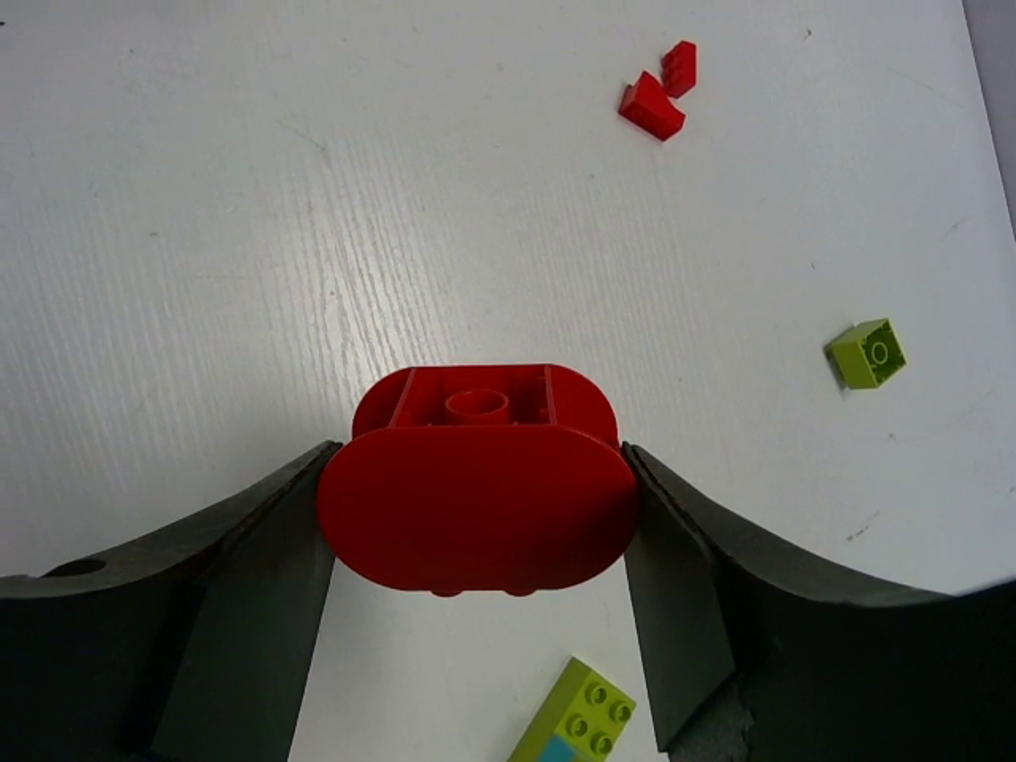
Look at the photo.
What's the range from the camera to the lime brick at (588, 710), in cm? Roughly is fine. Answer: About 28cm.
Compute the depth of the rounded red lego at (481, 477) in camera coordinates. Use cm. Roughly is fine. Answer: Its depth is about 12cm.
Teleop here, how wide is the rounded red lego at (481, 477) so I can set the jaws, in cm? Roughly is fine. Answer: I'd say 6cm.
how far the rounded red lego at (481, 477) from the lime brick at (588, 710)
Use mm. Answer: 213mm or so.
